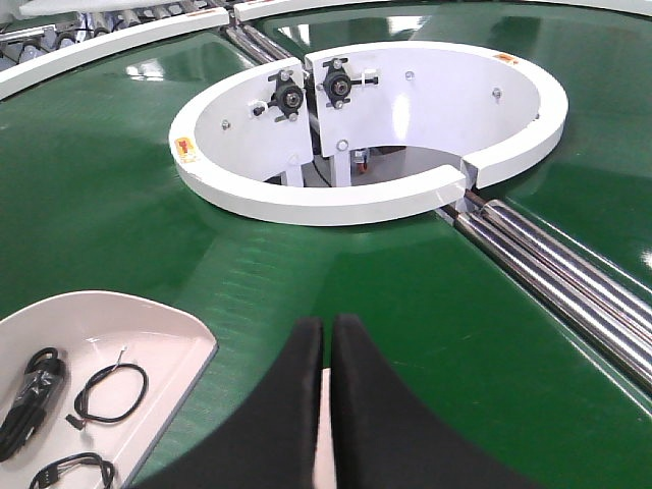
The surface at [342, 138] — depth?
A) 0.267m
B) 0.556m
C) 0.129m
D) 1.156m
D
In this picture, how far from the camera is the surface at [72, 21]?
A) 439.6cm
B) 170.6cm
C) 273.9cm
B
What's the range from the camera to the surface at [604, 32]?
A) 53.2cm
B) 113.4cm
B
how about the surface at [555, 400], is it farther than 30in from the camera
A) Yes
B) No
B
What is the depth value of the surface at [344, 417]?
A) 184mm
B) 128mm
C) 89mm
C
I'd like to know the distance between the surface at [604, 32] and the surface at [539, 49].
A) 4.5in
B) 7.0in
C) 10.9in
B
